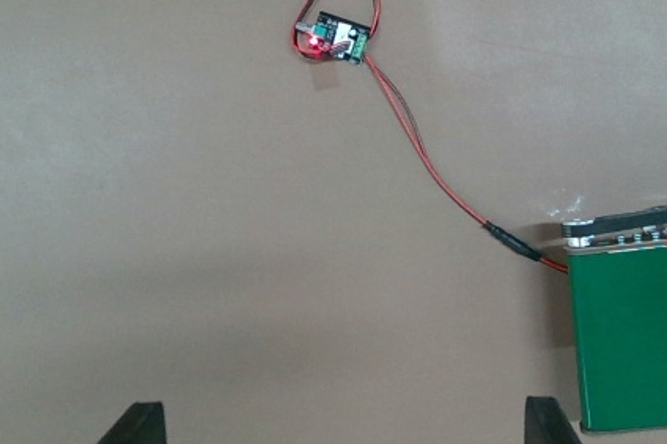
**In gripper coordinates, how is the small circuit board at x=342, y=35 offset from the fingertips?**
Left by 31 millimetres, then up by 161 millimetres, then forward by 400 millimetres.

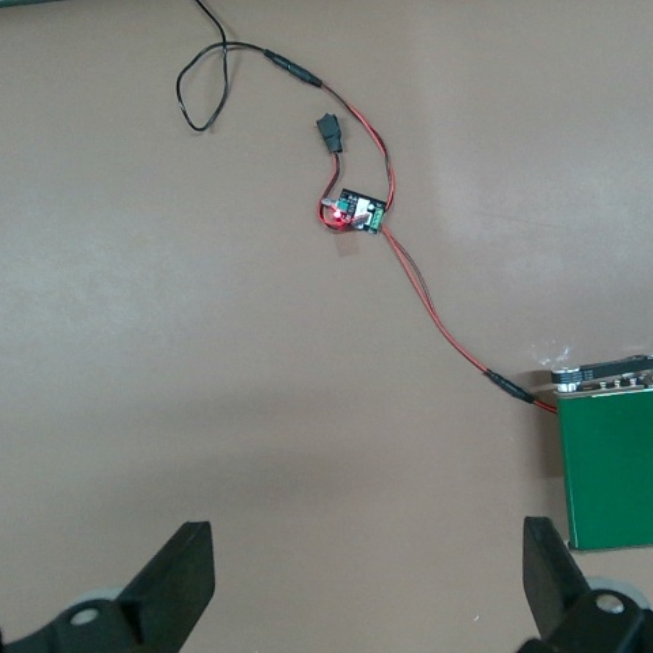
**In gripper coordinates, how is the small circuit board at x=359, y=210 offset from the fingertips?**
Left by 37 millimetres, then up by 155 millimetres, then forward by 400 millimetres.

